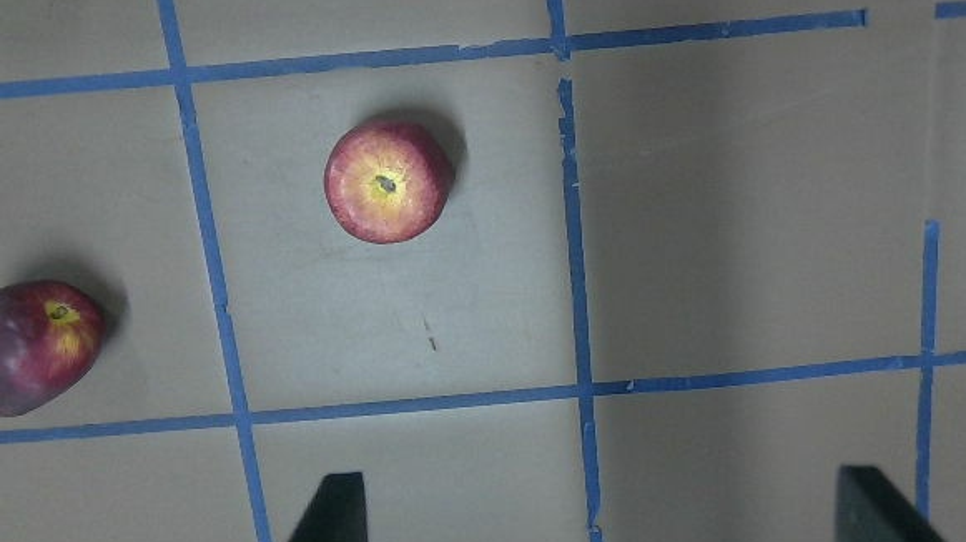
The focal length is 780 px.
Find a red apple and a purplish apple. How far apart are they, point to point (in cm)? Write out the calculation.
Red apple: at (388, 182), depth ~ 45.6 cm
Purplish apple: at (44, 344), depth ~ 47.2 cm
Gap across the image ~ 23.6 cm
Depth gap = 47.2 - 45.6 = 1.6 cm
Total distance = sqrt(gap across the image**2 + depth gap**2) = sqrt(23.6**2 + 1.6**2) = 23.7 cm
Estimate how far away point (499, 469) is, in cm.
57.9
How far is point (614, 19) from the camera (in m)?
0.488
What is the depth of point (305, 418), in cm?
56.6
